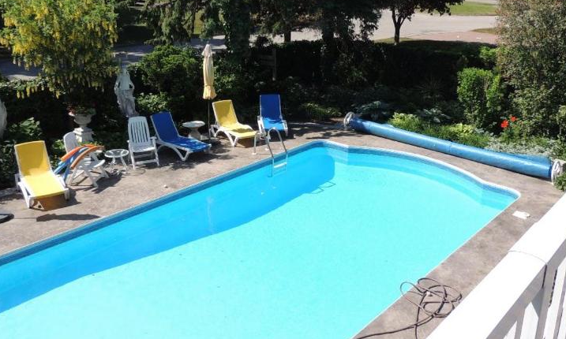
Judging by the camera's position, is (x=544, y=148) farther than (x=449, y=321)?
Yes

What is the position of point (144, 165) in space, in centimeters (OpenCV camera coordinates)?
(-288, -8, 1205)

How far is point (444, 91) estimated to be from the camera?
16432 mm

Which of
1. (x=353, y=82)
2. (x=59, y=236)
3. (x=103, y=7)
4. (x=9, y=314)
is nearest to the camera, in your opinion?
(x=9, y=314)

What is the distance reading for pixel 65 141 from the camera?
11.0 m

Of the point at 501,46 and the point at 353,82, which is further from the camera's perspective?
the point at 353,82

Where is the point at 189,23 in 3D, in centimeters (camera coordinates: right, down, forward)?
(-252, -398, 1578)

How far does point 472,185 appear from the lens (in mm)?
11521

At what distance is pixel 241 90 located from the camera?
49.5 ft

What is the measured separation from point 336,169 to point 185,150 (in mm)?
3454

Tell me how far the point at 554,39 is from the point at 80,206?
1023 cm

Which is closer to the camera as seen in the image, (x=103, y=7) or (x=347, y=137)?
(x=103, y=7)

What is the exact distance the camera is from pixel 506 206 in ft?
34.4

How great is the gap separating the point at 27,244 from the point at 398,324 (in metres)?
5.66

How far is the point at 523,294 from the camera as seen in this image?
3.40 feet

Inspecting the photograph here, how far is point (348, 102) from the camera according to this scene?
16297 mm

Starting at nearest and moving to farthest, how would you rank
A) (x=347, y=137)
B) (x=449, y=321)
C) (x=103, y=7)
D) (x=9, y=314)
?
1. (x=449, y=321)
2. (x=9, y=314)
3. (x=103, y=7)
4. (x=347, y=137)

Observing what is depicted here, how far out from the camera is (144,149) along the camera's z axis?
12.0m

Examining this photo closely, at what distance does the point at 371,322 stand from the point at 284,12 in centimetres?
1073

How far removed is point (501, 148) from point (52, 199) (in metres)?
9.32

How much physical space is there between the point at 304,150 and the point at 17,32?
6386mm

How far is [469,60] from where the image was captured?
1597 cm

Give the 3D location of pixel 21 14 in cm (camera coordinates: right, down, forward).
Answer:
(-472, -280, 1064)
